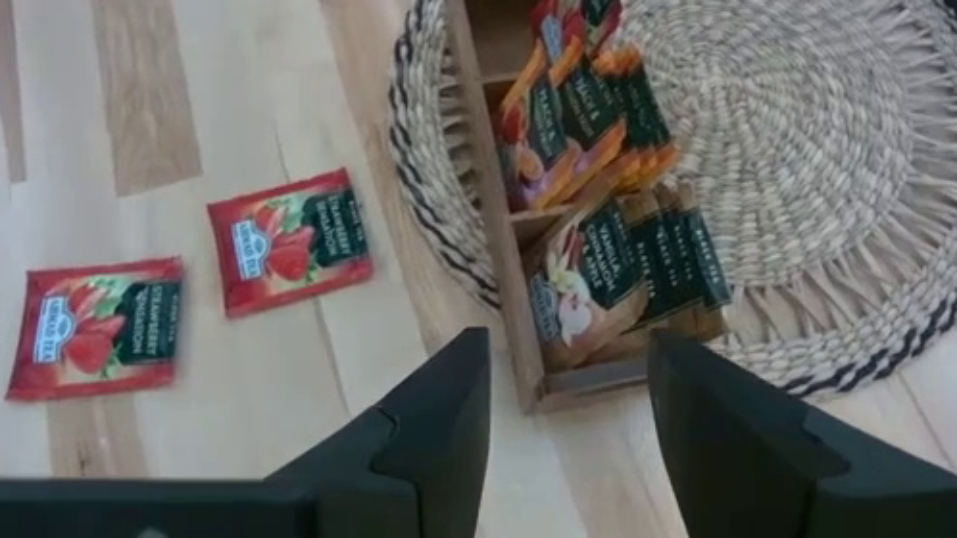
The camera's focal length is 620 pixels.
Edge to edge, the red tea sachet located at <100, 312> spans 7.5 cm.
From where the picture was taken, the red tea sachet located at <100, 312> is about 30.7 cm away.
